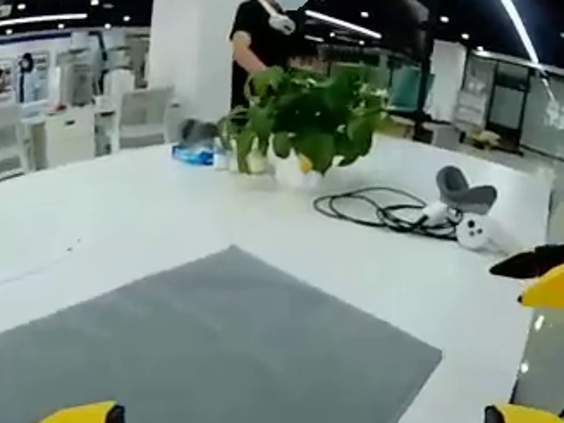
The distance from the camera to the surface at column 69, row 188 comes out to seven hundred eighty-six millimetres.
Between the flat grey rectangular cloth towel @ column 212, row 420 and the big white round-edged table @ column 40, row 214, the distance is six hundred three millimetres.
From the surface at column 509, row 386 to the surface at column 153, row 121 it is three thousand thirty-two millimetres.
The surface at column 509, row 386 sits two hundred ninety-four millimetres from the camera.
